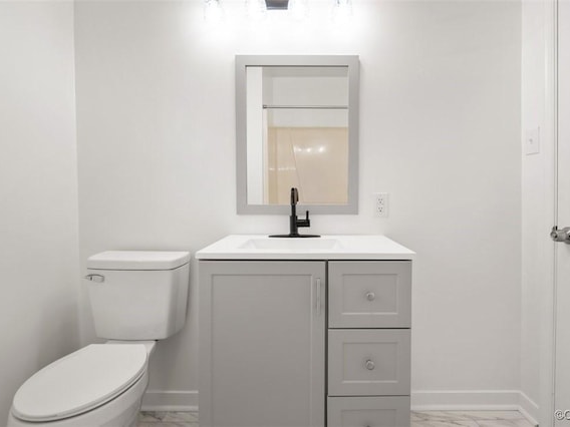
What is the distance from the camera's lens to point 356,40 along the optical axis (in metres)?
1.79

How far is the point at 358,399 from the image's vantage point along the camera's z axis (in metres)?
1.30

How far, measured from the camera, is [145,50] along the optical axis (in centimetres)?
183

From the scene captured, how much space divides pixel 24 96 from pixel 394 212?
5.70 feet

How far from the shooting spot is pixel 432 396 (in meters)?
1.82

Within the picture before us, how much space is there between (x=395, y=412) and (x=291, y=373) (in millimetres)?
397

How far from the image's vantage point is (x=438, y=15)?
5.81ft

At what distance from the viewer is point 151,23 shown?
5.97ft

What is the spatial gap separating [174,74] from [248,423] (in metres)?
1.59

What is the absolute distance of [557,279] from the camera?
150cm

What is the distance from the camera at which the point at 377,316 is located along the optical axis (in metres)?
1.30

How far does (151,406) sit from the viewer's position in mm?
1864

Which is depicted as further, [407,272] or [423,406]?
[423,406]

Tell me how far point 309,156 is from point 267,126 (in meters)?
0.26

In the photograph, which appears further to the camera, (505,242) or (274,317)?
(505,242)

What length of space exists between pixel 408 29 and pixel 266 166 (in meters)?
0.98

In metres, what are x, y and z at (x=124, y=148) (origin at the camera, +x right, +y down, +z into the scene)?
(-0.80, -0.33, 1.85)

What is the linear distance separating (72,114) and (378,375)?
184 cm

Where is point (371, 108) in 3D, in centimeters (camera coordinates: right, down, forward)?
(43, -52, 180)

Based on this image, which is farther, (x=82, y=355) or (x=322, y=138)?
(x=322, y=138)

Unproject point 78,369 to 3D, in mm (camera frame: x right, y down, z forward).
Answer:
(-734, 556, 1319)
